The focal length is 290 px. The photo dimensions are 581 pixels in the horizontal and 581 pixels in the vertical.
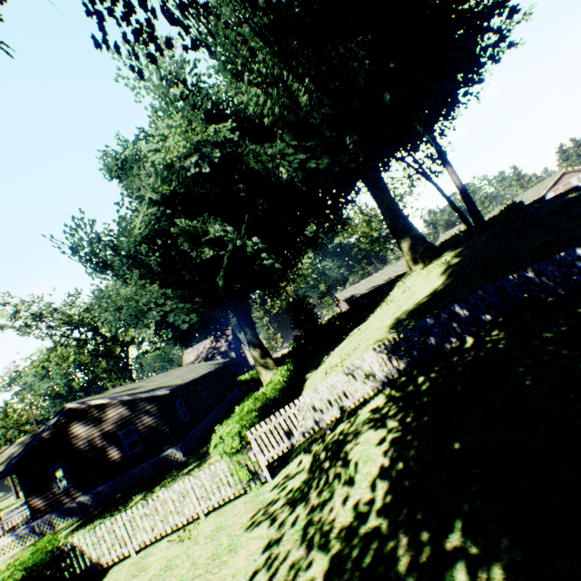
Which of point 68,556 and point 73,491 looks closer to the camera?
point 68,556

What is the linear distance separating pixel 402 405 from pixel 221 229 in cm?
1409

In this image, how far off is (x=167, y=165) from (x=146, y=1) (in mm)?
11367

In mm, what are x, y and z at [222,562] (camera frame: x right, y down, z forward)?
(-1620, 6511, 6957)

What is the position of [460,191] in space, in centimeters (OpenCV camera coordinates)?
(1381, -806, 2356)

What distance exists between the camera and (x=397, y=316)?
704 inches

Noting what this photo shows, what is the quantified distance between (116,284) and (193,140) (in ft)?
49.7

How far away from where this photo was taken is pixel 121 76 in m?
18.1

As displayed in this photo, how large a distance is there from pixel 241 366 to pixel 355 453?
174 ft

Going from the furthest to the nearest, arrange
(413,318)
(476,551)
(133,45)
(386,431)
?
1. (133,45)
2. (413,318)
3. (386,431)
4. (476,551)

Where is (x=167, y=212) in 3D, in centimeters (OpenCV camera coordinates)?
(-774, -488, 1828)

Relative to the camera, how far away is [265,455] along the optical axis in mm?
10148

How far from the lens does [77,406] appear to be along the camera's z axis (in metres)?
19.4

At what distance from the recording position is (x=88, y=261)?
18.3m

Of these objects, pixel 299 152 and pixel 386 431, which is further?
pixel 299 152

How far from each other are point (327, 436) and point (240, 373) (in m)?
47.3

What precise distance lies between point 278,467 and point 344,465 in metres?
3.53

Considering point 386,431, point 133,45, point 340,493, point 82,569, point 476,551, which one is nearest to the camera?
point 476,551

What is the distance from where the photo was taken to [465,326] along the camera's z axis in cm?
1111

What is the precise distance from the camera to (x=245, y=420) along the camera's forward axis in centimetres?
1079

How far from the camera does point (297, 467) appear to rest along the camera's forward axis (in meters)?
9.70

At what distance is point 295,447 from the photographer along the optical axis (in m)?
11.0

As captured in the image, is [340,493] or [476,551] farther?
[340,493]
